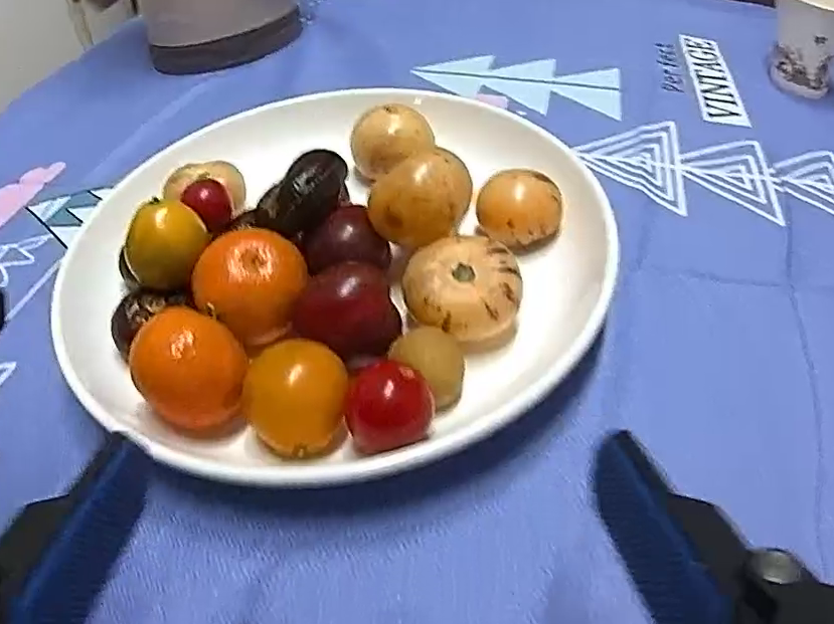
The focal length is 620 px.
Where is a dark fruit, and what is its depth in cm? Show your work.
Position in the image: (346, 309)
Endpoints: (307, 285), (399, 333)
Apparent size = √((399 - 307)² + (333 - 285)²) = 104 px
Physical size ≈ 3.9 cm
Depth = focal length · physical size / apparent size = 620 · 3.9 / 104 = 23.2 cm
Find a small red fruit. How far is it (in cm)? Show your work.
Position in the image: (385, 405)
Endpoints: (345, 420), (429, 390)
Apparent size = √((429 - 345)² + (420 - 390)²) = 89 px
Physical size ≈ 2.9 cm
Depth = focal length · physical size / apparent size = 620 · 2.9 / 89 = 20.2 cm
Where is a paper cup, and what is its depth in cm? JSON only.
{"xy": [810, 15], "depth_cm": 34.8}
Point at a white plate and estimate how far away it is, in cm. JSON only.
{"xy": [569, 278], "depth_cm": 25.2}
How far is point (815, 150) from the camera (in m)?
0.33
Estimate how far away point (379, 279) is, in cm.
23.2
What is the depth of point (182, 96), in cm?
49.6
